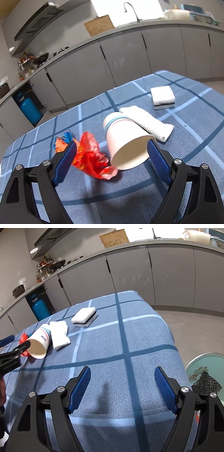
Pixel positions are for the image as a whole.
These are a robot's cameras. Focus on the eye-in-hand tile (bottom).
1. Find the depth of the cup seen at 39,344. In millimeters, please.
~225 mm
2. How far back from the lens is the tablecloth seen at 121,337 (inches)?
~8.5 in
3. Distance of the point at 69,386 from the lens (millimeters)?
~80 mm
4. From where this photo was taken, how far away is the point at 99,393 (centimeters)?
~14.3 cm
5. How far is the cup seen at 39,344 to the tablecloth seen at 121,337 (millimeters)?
~198 mm
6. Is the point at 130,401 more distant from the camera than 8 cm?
Yes
